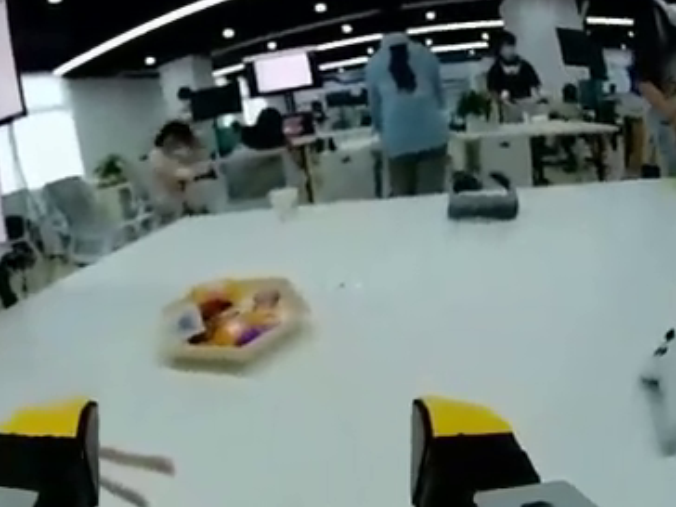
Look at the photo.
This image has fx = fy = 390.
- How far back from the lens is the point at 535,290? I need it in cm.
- 51 cm
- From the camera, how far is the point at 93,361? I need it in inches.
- 18 in
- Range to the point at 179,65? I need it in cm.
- 486 cm
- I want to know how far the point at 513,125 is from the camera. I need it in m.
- 3.06 m
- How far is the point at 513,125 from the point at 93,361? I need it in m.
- 3.45 m
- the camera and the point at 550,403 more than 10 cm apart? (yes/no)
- yes
